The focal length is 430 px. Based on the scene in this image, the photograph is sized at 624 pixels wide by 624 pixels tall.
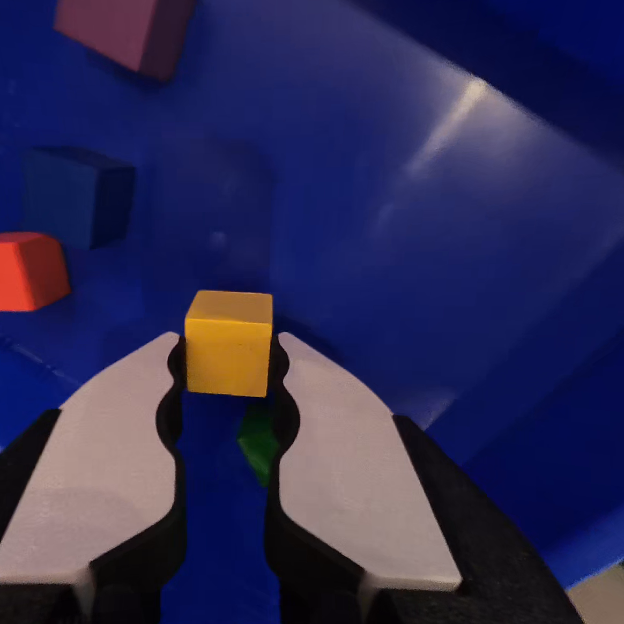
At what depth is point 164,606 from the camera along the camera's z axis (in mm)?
130

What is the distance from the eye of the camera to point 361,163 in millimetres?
148

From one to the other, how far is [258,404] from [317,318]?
43 millimetres

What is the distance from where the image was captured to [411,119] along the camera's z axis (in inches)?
5.67

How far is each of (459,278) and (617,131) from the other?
0.053 m

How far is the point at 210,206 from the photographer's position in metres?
0.154

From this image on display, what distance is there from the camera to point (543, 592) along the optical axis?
0.212 feet

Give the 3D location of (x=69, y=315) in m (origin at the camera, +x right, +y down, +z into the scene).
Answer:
(-0.106, 0.002, 0.171)

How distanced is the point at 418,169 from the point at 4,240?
0.455 ft

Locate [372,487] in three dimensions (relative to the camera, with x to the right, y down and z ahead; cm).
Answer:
(1.0, 3.2, 7.7)

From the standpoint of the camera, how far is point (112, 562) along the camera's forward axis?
56mm

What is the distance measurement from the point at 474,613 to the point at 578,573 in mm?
102

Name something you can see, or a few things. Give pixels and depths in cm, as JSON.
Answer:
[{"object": "yellow cube", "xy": [228, 343], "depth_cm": 12.1}, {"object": "dark blue cube", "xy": [76, 195], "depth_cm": 12.8}, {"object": "orange-red cube", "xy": [9, 270], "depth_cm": 13.6}, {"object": "green cube", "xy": [256, 444], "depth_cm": 15.8}, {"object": "blue bin", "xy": [441, 195], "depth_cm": 15.1}]

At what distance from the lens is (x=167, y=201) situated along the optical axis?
0.154 m

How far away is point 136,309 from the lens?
0.168 metres
